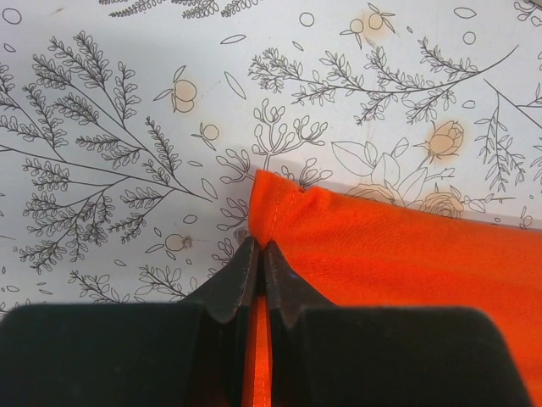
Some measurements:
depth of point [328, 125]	16 centimetres
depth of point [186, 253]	16 centimetres
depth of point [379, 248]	17 centimetres
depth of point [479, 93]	16 centimetres
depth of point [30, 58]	13 centimetres
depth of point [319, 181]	16 centimetres
